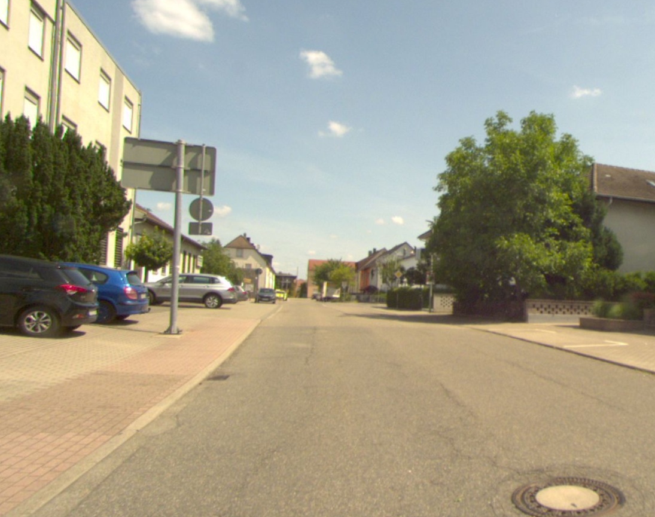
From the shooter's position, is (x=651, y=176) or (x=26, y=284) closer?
(x=26, y=284)

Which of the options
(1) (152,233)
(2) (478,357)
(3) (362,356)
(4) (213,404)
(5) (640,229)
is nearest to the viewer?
(4) (213,404)

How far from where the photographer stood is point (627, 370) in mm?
8664

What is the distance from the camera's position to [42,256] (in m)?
17.7

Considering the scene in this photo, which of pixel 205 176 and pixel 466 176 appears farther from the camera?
pixel 466 176

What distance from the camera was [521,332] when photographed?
17555mm

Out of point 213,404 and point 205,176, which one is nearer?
point 213,404

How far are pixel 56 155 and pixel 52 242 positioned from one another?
242 centimetres

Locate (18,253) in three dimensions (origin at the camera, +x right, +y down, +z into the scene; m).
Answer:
(-7.36, -0.07, 17.32)

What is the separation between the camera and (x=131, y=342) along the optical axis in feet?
45.9

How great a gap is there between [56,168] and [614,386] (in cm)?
1547

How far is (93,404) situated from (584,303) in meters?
19.6

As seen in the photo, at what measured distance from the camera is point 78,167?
1772 cm

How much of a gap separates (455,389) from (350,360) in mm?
3852

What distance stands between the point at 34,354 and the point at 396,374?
6.23m

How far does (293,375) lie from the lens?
10207mm

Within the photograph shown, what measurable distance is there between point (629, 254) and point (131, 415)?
82.7ft

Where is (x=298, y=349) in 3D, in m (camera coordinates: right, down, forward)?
(-0.45, 2.12, 13.46)

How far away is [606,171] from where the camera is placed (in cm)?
2892

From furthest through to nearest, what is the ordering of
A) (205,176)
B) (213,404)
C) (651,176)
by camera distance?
1. (651,176)
2. (205,176)
3. (213,404)

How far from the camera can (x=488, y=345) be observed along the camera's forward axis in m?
13.7

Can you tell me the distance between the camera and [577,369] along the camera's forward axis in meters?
9.41

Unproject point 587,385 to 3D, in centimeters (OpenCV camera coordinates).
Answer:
(409, 203, 779)
